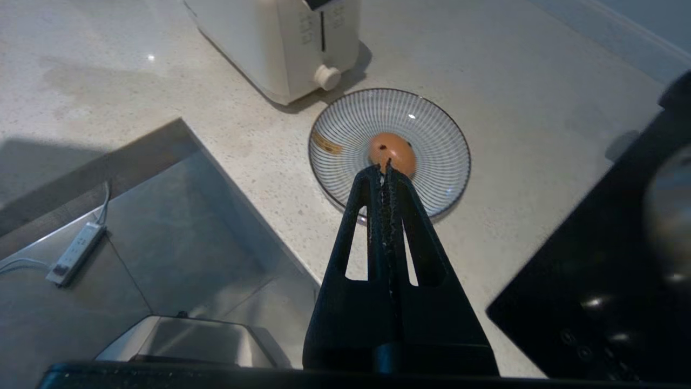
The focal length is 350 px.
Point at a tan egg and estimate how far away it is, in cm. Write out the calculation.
Location: (390, 146)
Edge pixels: (370, 150), (415, 157)
Size in pixels = √((415 − 370)² + (157 − 150)²) = 46 px
Actual size ≈ 4.9 cm
Depth = focal length × actual size ÷ size in pixels = 350 × 4.9 ÷ 46 = 37.3 cm
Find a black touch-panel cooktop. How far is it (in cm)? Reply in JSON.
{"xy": [589, 311], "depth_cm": 33.4}
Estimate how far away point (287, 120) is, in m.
0.431
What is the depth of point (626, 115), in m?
0.486
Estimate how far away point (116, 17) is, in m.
0.490
